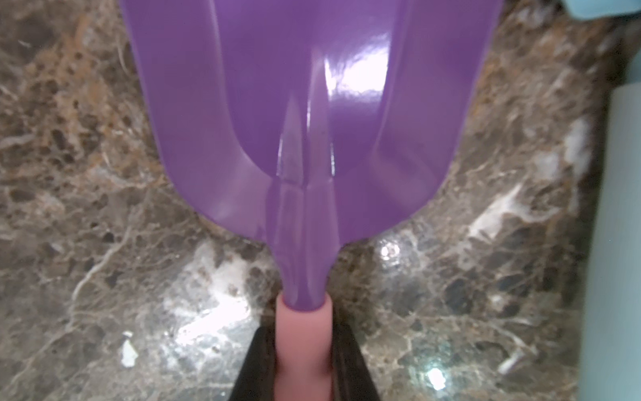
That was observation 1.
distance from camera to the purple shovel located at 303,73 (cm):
7.1
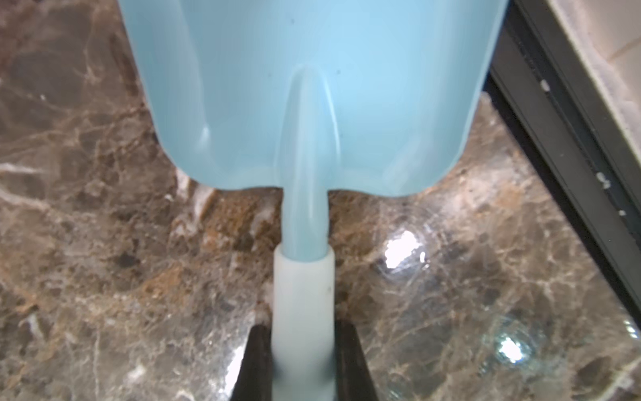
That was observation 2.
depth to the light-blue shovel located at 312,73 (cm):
7.3
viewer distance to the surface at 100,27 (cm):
7.2
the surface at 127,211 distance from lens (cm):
8.6
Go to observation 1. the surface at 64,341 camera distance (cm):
9.6
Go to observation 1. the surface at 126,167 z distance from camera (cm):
7.9
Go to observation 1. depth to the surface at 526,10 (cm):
7.4
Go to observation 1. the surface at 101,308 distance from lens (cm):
9.3
